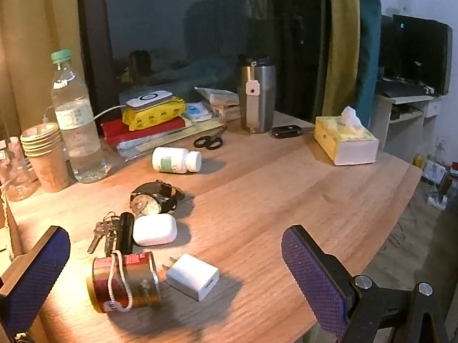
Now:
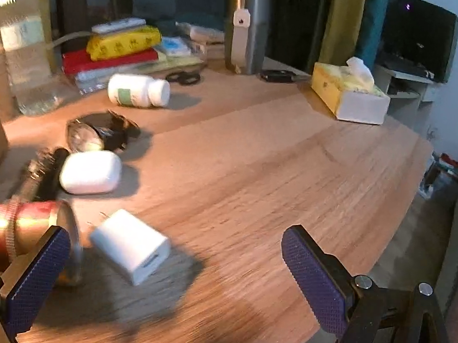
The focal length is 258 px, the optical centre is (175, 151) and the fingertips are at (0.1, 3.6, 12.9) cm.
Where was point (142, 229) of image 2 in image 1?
[201, 265]
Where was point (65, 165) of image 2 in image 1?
[134, 226]
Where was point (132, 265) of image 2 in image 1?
[198, 287]
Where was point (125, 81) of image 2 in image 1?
[165, 153]
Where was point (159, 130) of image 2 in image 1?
[198, 193]
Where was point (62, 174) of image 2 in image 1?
[133, 233]
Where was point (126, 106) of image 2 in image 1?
[167, 172]
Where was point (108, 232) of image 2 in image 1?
[178, 269]
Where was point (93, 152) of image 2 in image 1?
[154, 215]
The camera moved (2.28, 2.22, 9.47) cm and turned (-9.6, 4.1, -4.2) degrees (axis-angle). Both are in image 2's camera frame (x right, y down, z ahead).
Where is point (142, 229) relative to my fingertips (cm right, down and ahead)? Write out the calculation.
In image 1: (201, 265)
Lens distortion: too large to triangulate
Depth ≈ 15.2 cm
Right of the camera ≈ -2.1 cm
Down from the camera ≈ 4.8 cm
Offset = (right, down, depth) - fingertips = (-2.1, 4.8, 15.2) - (0.1, 3.6, 12.9) = (-2.2, 1.2, 2.3) cm
If I closed now, would that point be between the fingertips? no
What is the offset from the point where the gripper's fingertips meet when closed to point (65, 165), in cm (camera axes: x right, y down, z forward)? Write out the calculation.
In image 1: (134, 226)
Lens distortion: too large to triangulate
Depth ≈ 21.9 cm
Right of the camera ≈ -10.0 cm
Down from the camera ≈ 1.3 cm
Offset = (right, down, depth) - fingertips = (-10.0, 1.3, 21.9) - (0.1, 3.6, 12.9) = (-10.1, -2.3, 9.0) cm
If I closed now, would that point be between the fingertips? no
